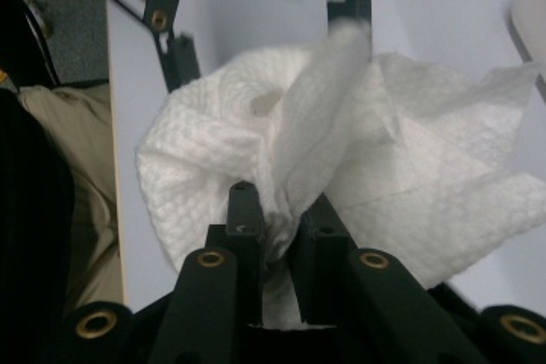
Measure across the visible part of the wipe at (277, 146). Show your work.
Physical size ≈ 11.6 cm
Opposite edges: (144, 137), (505, 162)
Apparent size = sqrt((505 - 144)^2 + (162 - 137)^2) = 362 px
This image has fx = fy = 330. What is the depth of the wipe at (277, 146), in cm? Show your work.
Depth = focal length * physical size / apparent size = 330 * 11.6 / 362 = 10.6 cm
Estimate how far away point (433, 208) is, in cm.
10.4
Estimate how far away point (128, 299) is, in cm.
20.7
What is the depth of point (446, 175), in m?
0.107
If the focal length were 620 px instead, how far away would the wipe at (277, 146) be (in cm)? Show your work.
Depth = focal length * physical size / apparent size = 620 * 11.6 / 362 = 19.9 cm
